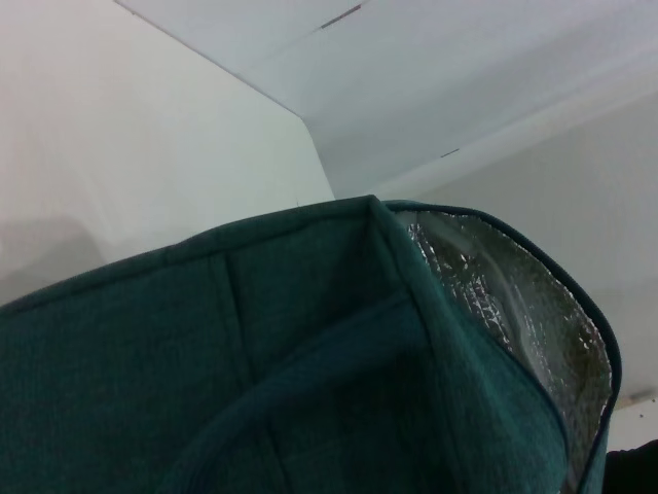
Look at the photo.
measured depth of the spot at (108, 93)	413 mm.
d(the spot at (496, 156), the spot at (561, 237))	229 mm.
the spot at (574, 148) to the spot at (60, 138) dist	1253 mm.
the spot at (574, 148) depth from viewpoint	1382 mm.
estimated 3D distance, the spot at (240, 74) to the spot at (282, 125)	100 mm.
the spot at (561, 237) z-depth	1395 mm.
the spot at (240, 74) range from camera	634 mm.
